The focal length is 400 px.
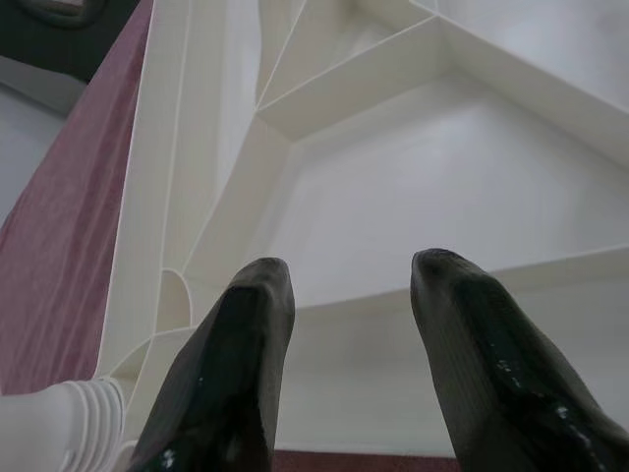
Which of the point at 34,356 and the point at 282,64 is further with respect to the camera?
the point at 34,356

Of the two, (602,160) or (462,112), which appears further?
(462,112)

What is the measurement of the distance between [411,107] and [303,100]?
4.9 cm

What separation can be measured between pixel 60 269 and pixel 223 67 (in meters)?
0.211

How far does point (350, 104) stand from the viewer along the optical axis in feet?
0.582

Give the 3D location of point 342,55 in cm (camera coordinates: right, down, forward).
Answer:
(1.2, -8.9, 19.7)

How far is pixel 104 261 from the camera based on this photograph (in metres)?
0.265

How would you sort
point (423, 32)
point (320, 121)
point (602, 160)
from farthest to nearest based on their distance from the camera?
point (320, 121)
point (423, 32)
point (602, 160)

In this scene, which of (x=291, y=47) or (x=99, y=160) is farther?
(x=99, y=160)

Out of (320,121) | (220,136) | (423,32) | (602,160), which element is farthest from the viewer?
(220,136)

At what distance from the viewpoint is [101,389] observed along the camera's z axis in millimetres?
169

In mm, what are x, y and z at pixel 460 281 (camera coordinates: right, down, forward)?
(26, 8, 73)

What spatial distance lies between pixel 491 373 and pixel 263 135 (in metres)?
0.157

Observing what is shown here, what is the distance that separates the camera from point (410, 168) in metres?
0.159

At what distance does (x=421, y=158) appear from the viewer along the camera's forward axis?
0.517 feet

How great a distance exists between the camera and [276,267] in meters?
0.091

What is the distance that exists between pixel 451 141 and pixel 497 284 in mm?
94

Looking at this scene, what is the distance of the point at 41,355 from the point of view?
29.5 centimetres

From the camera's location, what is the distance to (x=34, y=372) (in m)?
0.292

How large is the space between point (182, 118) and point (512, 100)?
184 millimetres

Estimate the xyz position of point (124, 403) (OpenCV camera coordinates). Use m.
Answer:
(-0.080, 0.069, 0.164)

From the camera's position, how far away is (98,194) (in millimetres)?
323
